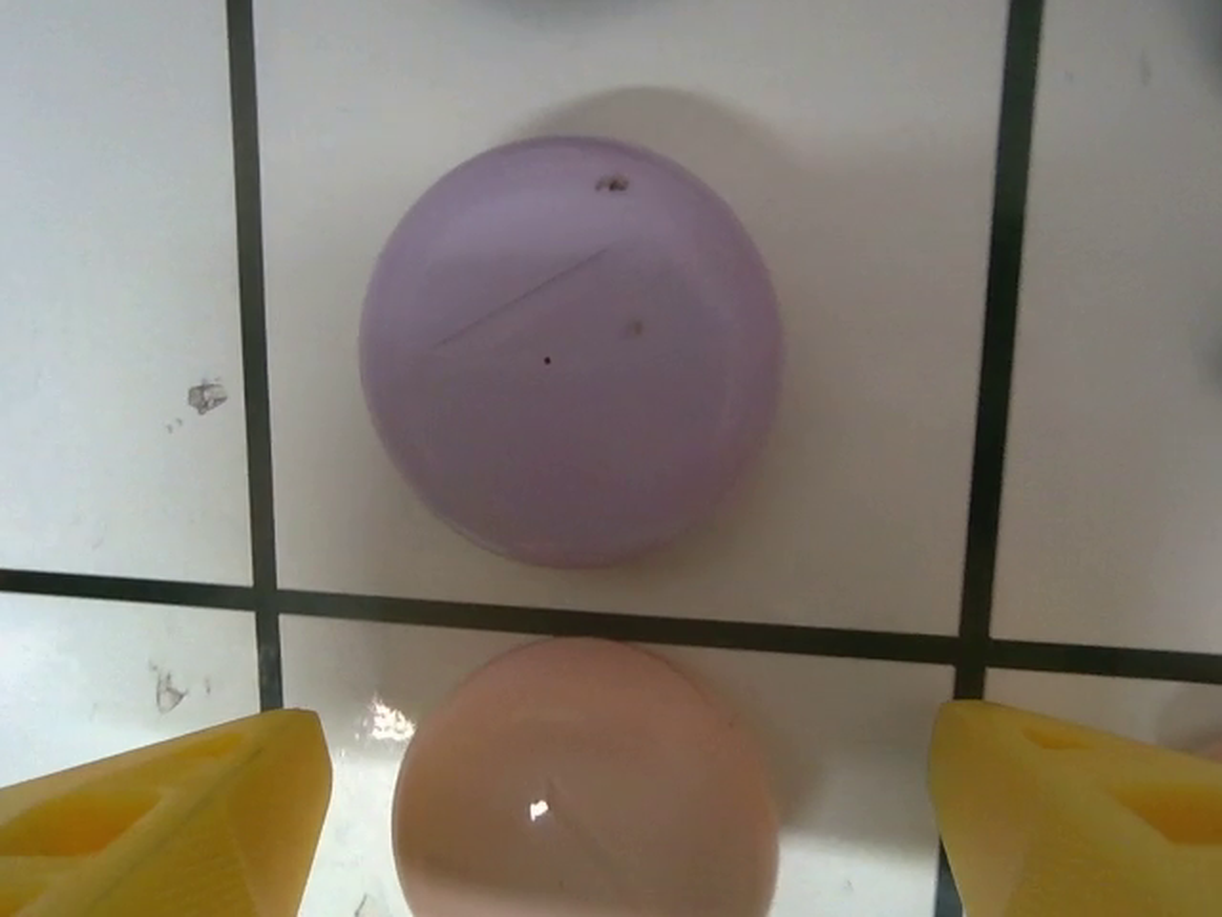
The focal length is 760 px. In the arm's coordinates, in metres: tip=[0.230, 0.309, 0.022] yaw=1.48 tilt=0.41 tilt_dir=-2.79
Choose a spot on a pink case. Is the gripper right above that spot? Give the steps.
Pink case: at (583, 784)
Going straight down, the gripper lands at: (627, 744)
Offset right in the image ≈ -0.006 m
Offset up in the image ≈ -0.005 m
Image right, in the arm's axes = (cos(yaw), sin(yaw)) = (cos(1.48), sin(1.48)) = (0.091, 0.996)
Image up, in the arm's axes = (-sin(yaw), cos(yaw)) = (-0.996, 0.091)
Move = offset right · image right + offset up · image up = -0.006 · (0.091, 0.996) + (-0.005) · (-0.996, 0.091) = (0.004, -0.006) m
New position = tip + move = (0.230, 0.309) + (0.004, -0.006) = (0.234, 0.303) m
Distance to move = √(0.004² + (-0.006)²) = 0.007 m
Lined up (within 0.02 m)? 0.007 < 0.02, so yes
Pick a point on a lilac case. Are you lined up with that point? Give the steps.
Lilac case: at (569, 348)
Going straight down, the gripper lands at: (627, 744)
Offset right in the image ≈ -0.004 m
Offset up in the image ≈ 0.048 m
Image right, in the arm's axes = (cos(yaw), sin(yaw)) = (cos(1.48), sin(1.48)) = (0.091, 0.996)
Image up, in the arm's axes = (-sin(yaw), cos(yaw)) = (-0.996, 0.091)
Move = offset right · image right + offset up · image up = -0.004 · (0.091, 0.996) + 0.048 · (-0.996, 0.091) = (-0.048, 0.000) m
New position = tip + move = (0.230, 0.309) + (-0.048, 0.000) = (0.182, 0.309) m
Distance to move = √((-0.048)² + 0.000²) = 0.048 m
Lined up (within 0.02 m)? 0.048 ≥ 0.02, so no
